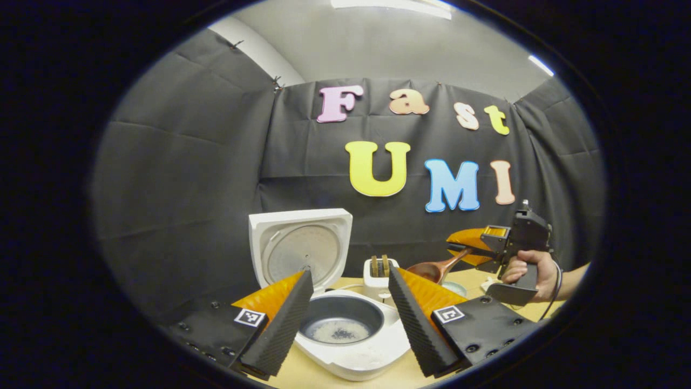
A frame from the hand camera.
pixel <255, 280> camera depth: 776 mm.
pixel <317, 317> distance from lens: 381 mm.
nearer to lens (pixel <382, 225> / pixel <223, 169>): Pixel <223, 169>.
depth at pixel <268, 143>: 957 mm.
farther object (pixel <379, 106> | pixel <235, 163>): Pixel <379, 106>.
distance pixel <268, 143> to pixel <235, 163>: 292 mm.
direct distance pixel <255, 280>–pixel <382, 225>: 812 mm.
